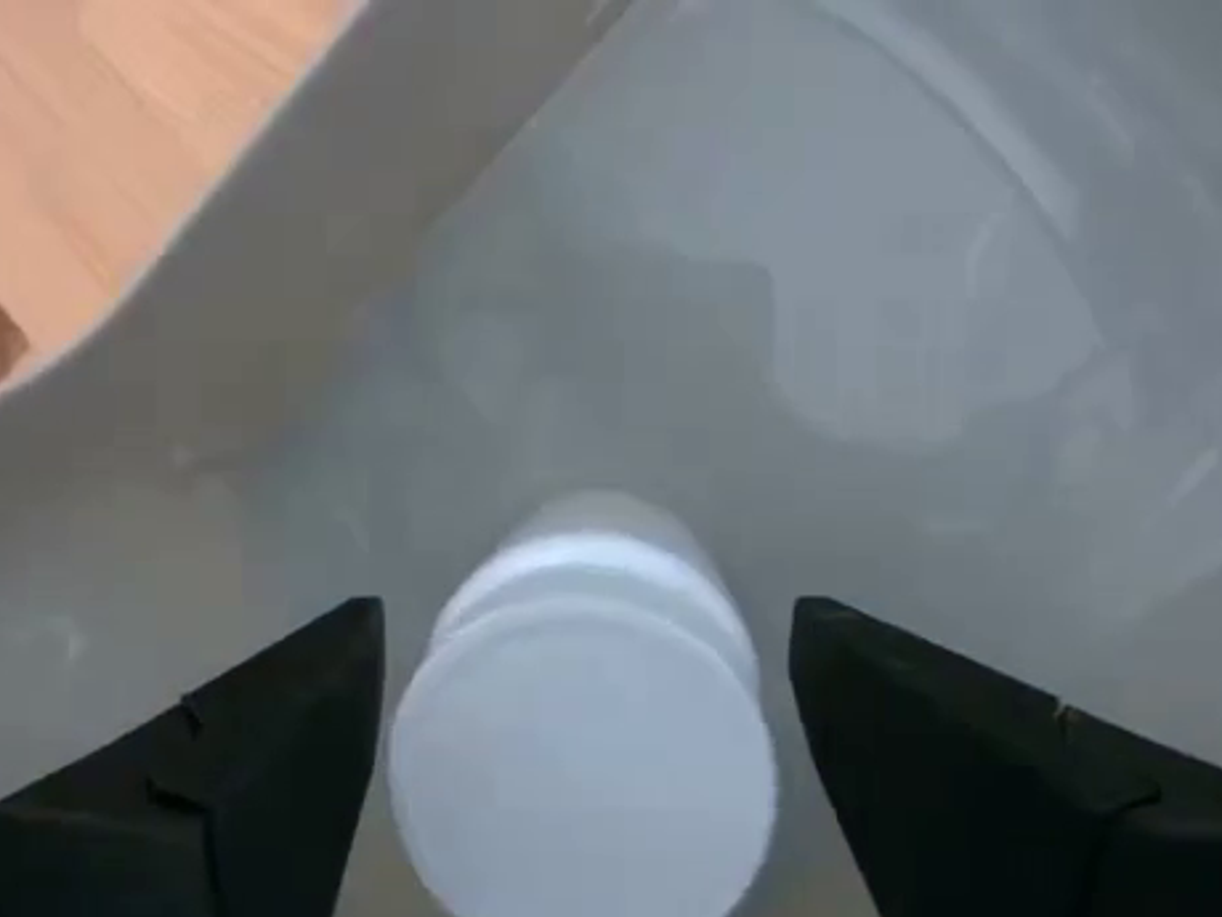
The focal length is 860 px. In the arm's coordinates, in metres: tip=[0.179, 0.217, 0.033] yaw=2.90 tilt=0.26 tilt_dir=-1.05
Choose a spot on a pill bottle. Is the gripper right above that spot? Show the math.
Pill bottle: at (575, 705)
Where the gripper would land: (584, 627)
Error right in the picture: about 0.003 m
Error up in the picture: about 0.006 m (measured in the arm's xy plane; from this camera angle, the point appears below the landing spot)
Picture right, in the arm's axes = (cos(yaw), sin(yaw)) = (cos(2.90), sin(2.90)) = (-0.971, 0.239)
Picture up, in the arm's axes = (-sin(yaw), cos(yaw)) = (-0.239, -0.971)
Move = error right * picture right + error up * picture up = 0.003 * (-0.971, 0.239) + 0.006 * (-0.239, -0.971) = (-0.004, -0.005) m
Target = tip + move = (0.179, 0.217) + (-0.004, -0.005) = (0.175, 0.212) m
Distance to move = sqrt((-0.004)^2 + (-0.005)^2) = 0.006 m
Lined up (within 0.02 m)? 0.006 < 0.02, so yes
